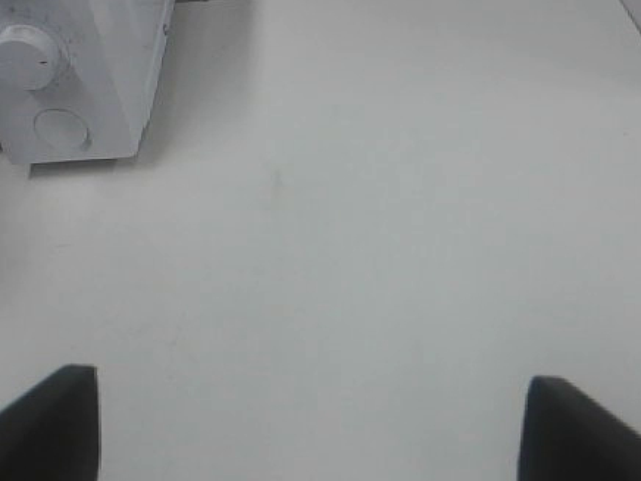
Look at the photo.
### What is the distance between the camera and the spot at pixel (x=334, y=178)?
0.527 m

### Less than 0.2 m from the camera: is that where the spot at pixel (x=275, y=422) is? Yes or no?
No

